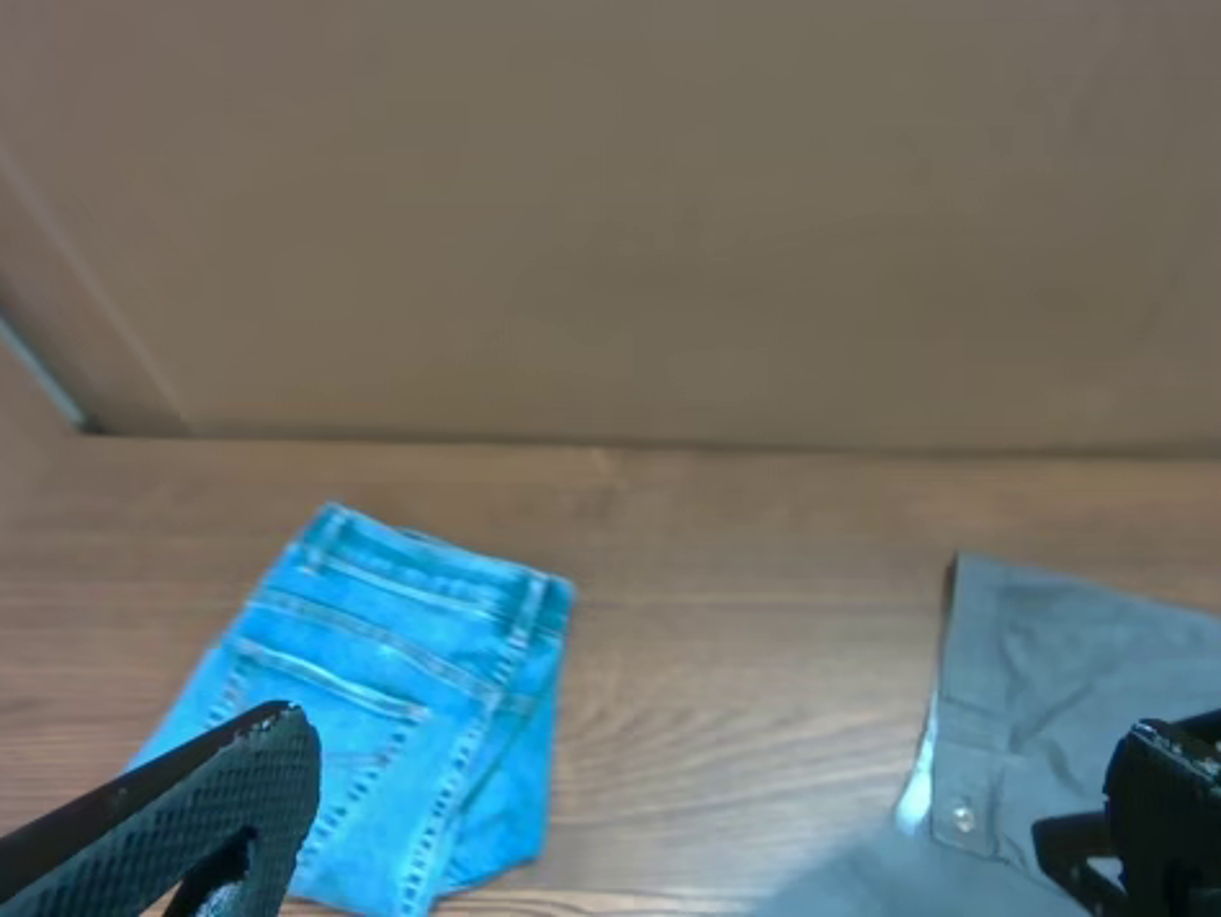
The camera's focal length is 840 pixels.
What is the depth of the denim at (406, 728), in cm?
56.7
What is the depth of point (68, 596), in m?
0.64
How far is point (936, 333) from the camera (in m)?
0.66
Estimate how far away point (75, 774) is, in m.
0.56
